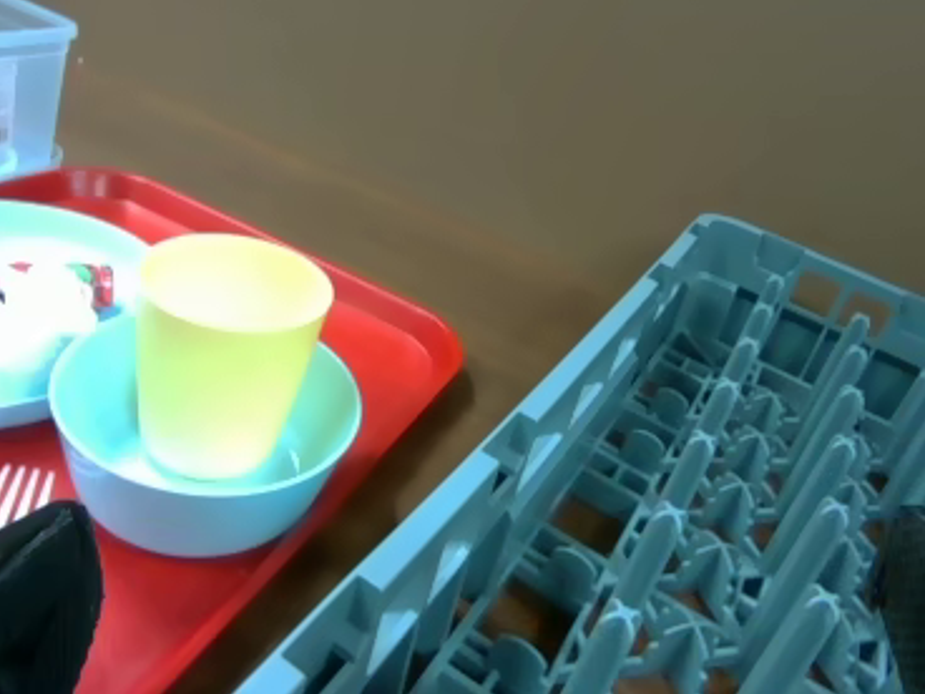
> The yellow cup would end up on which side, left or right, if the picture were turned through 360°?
left
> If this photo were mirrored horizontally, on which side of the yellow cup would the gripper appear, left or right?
left
